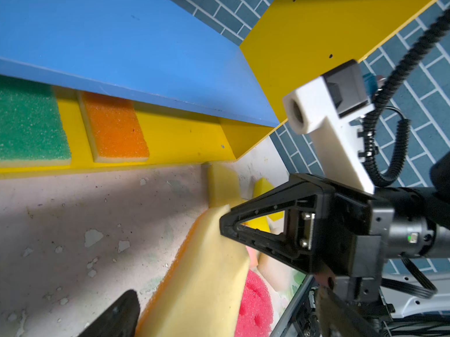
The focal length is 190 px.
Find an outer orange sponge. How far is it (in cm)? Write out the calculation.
Location: (116, 138)
Endpoints: (87, 133), (137, 119)
Size in the image = √((137 − 87)² + (133 − 119)²) = 52 px
True size ≈ 7.1 cm
Distance = focal length × true size ÷ size in the image = 190 × 7.1 ÷ 52 = 25.9 cm
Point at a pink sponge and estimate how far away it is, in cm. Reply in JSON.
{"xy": [253, 329], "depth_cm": 28.3}
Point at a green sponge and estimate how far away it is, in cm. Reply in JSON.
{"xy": [17, 126], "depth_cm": 20.2}
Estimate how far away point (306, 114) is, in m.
0.121
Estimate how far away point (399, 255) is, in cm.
13.1
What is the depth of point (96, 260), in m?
0.227
